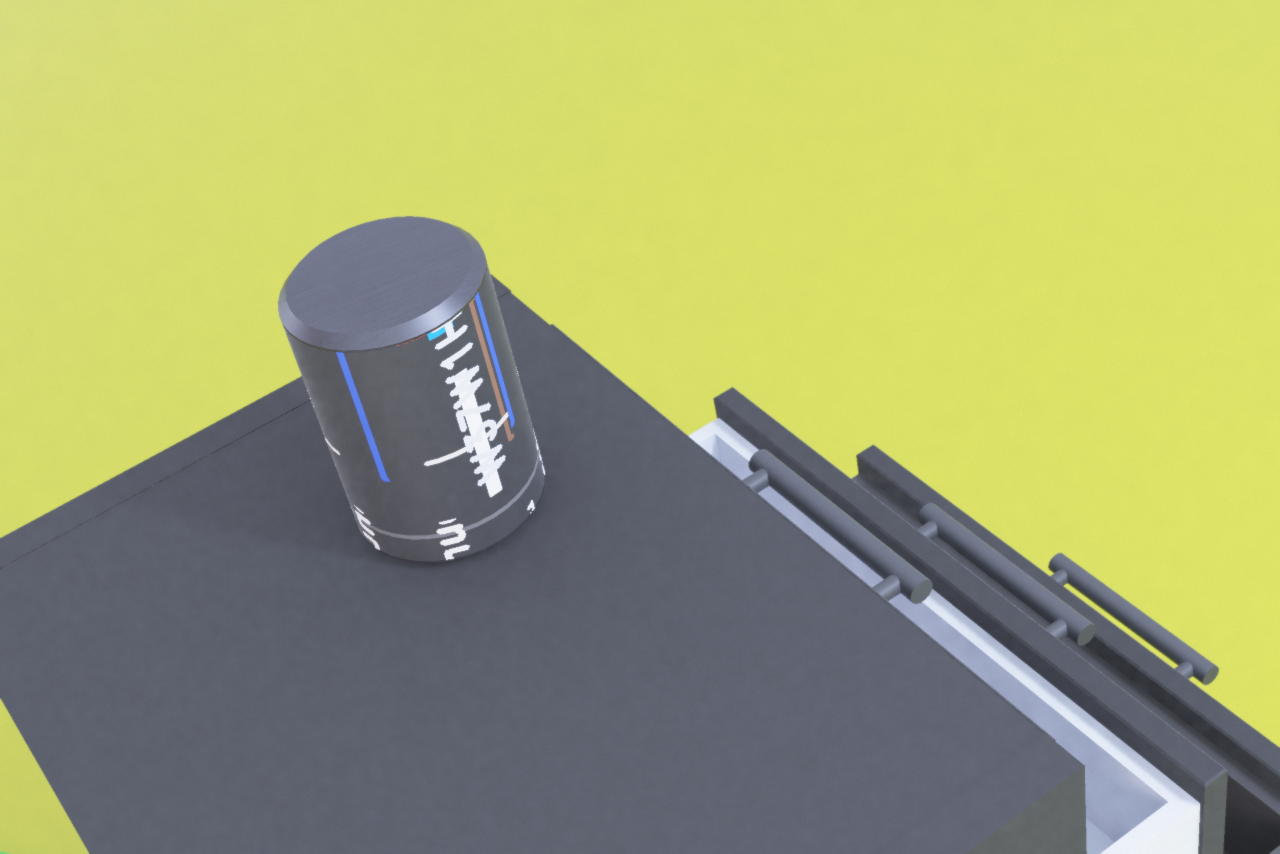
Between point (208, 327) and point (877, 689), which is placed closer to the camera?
point (877, 689)

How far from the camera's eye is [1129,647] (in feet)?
2.84

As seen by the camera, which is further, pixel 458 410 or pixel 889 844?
pixel 458 410

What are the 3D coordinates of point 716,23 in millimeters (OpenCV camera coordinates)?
(77, -405, 1887)

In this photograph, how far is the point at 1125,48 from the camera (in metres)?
1.73

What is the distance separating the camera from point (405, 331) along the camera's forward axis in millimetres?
626

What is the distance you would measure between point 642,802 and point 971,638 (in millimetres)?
233

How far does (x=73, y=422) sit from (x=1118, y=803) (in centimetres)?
107.3

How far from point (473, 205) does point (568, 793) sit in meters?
1.16

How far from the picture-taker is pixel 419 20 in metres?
2.00

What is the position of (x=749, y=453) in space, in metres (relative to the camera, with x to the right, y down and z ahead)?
(0.052, 0.013, 0.893)

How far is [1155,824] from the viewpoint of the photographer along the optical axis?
2.306ft

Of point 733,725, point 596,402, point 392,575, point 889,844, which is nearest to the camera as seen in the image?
point 889,844

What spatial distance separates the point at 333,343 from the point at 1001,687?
0.33m

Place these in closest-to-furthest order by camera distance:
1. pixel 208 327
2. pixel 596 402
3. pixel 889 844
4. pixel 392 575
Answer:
pixel 889 844, pixel 392 575, pixel 596 402, pixel 208 327

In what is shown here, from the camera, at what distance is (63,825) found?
1246 millimetres

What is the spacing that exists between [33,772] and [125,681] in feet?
2.18

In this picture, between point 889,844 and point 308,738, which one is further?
point 308,738

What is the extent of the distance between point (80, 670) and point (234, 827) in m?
0.11

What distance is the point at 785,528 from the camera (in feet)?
2.23

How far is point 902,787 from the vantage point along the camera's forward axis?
23.10 inches

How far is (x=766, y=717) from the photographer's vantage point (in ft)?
2.02

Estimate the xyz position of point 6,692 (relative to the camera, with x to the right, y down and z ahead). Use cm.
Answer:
(-23.1, 9.7, 68.5)
